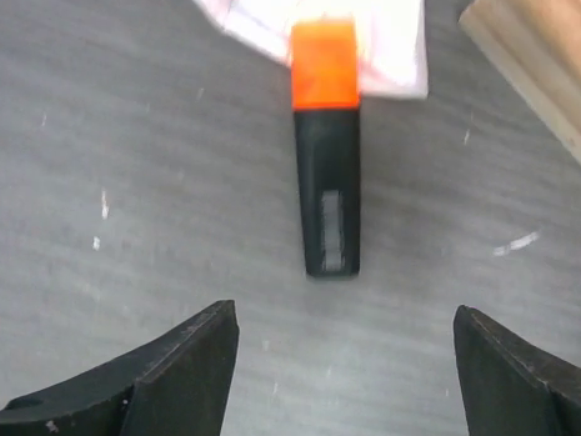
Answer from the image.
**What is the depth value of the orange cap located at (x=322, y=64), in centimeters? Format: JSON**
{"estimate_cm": 19.6}

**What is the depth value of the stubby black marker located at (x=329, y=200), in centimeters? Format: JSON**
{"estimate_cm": 20.6}

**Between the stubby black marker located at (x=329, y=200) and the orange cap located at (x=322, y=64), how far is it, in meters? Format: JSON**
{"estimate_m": 0.055}

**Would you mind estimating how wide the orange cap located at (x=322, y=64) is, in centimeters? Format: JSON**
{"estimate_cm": 2.7}

